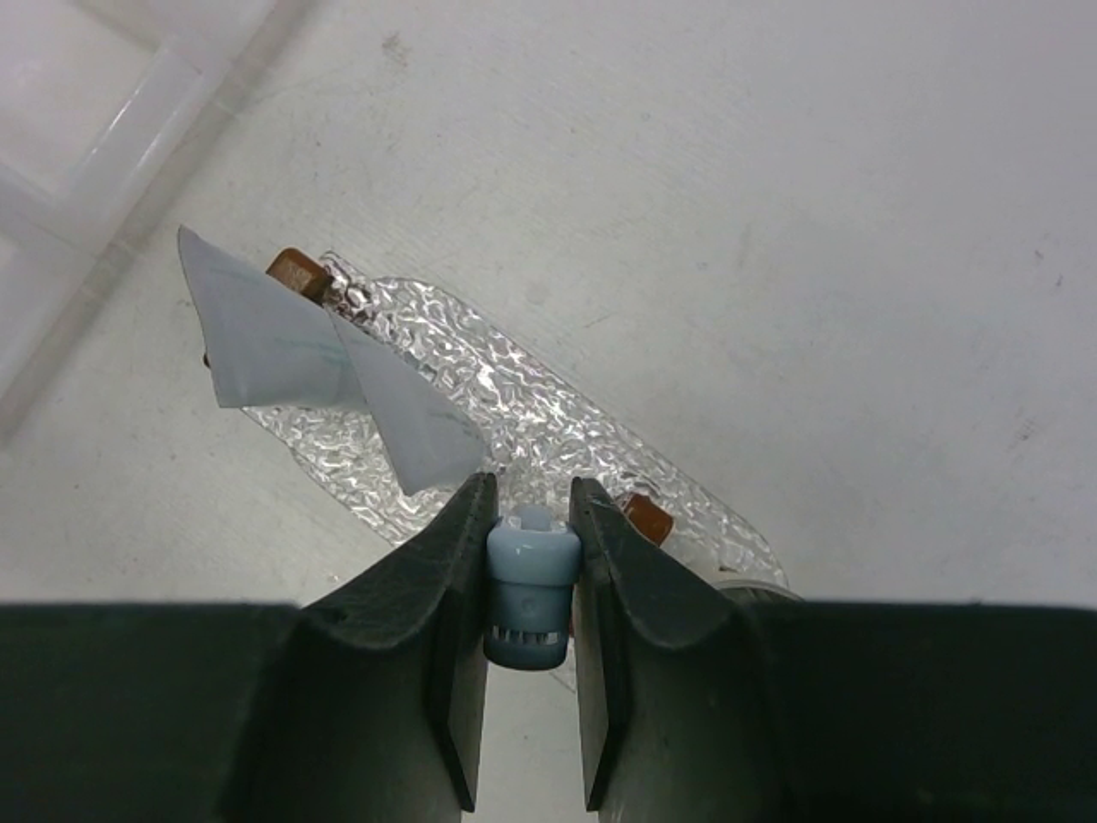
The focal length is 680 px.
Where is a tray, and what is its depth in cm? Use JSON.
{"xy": [516, 386], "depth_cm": 34.2}
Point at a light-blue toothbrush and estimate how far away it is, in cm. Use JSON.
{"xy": [528, 599], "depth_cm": 10.5}
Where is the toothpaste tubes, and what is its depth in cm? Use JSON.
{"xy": [257, 335], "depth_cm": 18.5}
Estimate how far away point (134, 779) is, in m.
0.03
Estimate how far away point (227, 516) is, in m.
0.34
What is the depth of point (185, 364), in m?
0.35
